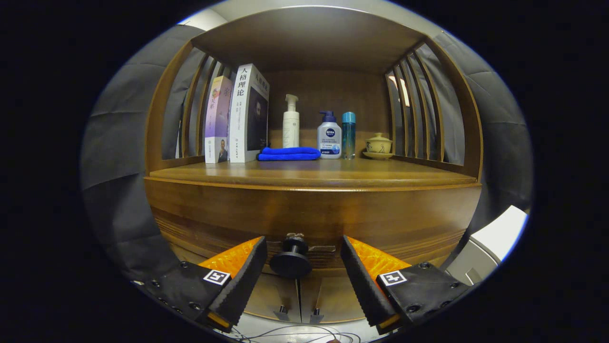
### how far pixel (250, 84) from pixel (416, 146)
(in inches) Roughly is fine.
Approximately 17 inches

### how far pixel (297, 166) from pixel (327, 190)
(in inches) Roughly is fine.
Approximately 5 inches

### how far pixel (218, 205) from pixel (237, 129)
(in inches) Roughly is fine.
Approximately 9 inches

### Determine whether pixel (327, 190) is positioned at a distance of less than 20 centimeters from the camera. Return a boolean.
True

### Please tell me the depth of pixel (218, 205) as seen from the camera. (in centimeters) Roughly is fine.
Approximately 15 centimeters

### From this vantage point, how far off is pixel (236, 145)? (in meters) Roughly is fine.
Approximately 0.30 meters

